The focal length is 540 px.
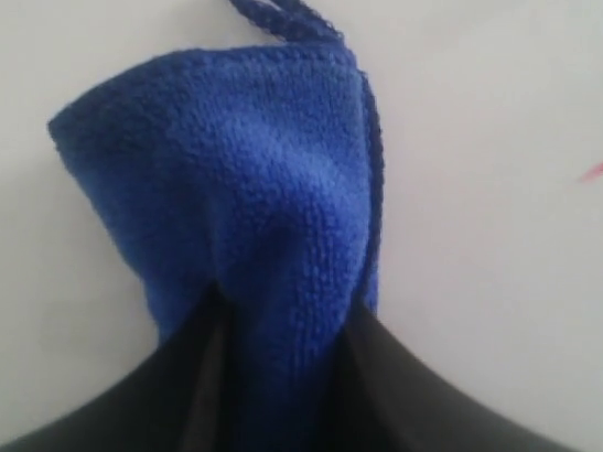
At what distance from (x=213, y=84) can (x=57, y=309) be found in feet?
0.270

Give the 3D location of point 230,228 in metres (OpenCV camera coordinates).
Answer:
(-0.013, 0.001, 0.101)

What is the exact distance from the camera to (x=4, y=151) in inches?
5.57

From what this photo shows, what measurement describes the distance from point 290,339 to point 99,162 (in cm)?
5.1

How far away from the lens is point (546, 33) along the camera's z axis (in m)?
0.157

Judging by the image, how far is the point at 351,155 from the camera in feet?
0.357

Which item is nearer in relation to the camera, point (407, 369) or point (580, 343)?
point (407, 369)

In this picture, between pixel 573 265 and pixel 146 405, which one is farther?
pixel 573 265

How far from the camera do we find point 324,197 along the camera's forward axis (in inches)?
3.96

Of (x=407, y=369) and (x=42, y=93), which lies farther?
(x=42, y=93)

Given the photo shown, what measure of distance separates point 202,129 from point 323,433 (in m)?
0.061

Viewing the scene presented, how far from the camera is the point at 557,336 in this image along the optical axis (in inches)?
6.37

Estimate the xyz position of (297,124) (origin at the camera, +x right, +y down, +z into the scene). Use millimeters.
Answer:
(-1, -20, 104)

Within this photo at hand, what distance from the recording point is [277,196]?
0.098 m

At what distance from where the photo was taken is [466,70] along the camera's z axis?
15.5cm

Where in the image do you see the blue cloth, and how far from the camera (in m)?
(249,196), 0.099 m

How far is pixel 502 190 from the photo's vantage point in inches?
6.21

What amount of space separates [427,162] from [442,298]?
3.9 centimetres
